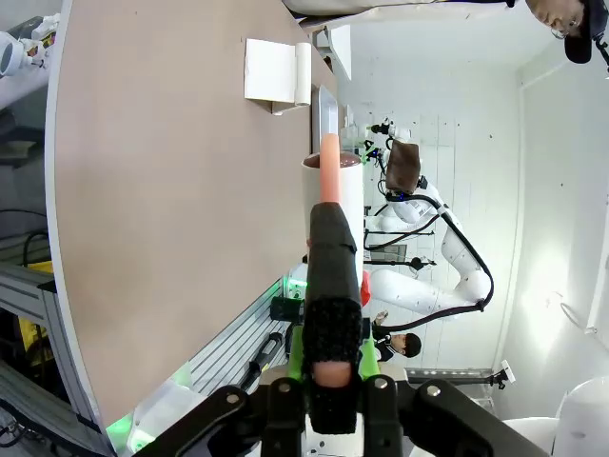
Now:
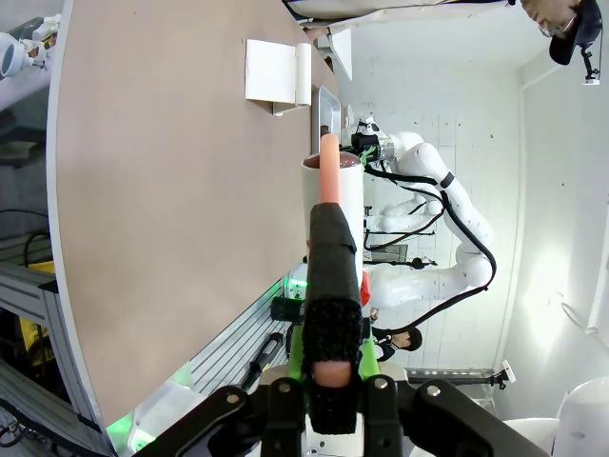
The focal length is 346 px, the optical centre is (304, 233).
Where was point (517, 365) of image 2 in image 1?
[516, 365]
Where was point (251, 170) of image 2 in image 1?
[251, 170]
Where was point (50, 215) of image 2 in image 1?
[49, 215]
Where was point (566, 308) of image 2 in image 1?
[566, 309]
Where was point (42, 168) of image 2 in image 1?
[40, 168]
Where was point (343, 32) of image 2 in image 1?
[340, 31]
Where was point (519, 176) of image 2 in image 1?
[518, 176]
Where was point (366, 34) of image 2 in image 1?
[366, 34]
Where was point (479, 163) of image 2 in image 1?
[478, 163]
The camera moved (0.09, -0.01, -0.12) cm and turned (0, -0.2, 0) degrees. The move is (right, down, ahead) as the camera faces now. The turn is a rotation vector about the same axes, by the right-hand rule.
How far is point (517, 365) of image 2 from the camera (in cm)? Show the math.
In image 1: (516, 365)
Lens distortion: too large to triangulate
Depth ≈ 319.5 cm
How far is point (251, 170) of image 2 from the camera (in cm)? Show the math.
In image 1: (251, 170)
Lens distortion: small
Corrected for the turn = (251, 170) rotated by (0, 0.2, 0) degrees = (252, 170)
Disparity in x = 252 − 251 = 1 px, too small to triangulate
Depth ≈ 55.4 cm
